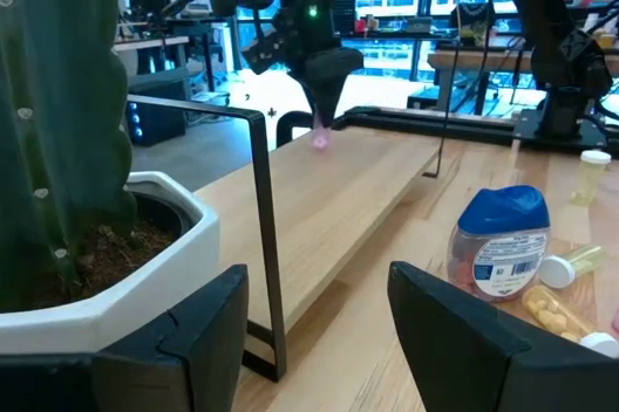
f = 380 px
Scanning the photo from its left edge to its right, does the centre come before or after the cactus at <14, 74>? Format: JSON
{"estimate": "after"}

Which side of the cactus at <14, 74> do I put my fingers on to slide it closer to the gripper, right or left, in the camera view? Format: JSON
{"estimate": "left"}

